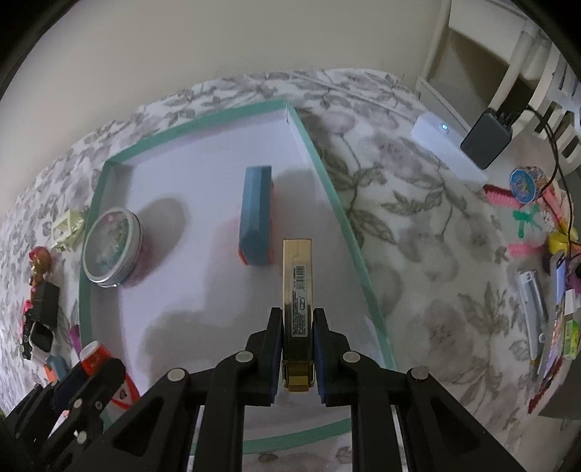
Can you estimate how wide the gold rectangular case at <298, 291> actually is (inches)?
0.6 in
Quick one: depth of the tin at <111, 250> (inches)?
5.5 in or so.
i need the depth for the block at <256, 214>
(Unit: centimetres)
The block at <256, 214> sits about 13.2 cm away.
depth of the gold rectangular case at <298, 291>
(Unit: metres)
Somewhere near 0.112 m.
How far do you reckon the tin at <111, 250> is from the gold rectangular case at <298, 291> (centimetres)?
Close to 15.8 cm.
